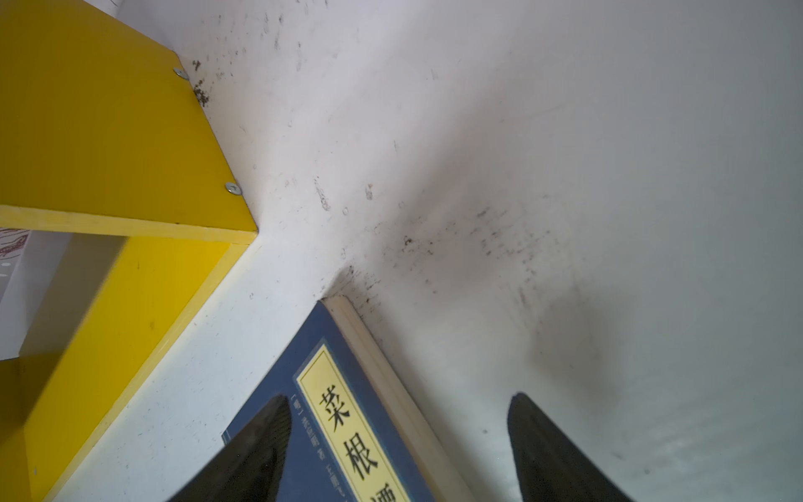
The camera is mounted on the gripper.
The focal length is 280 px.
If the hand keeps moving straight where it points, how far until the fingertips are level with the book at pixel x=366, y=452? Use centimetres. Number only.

1.1

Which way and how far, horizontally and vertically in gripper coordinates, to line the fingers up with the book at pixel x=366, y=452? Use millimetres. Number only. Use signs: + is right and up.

(-13, -43)

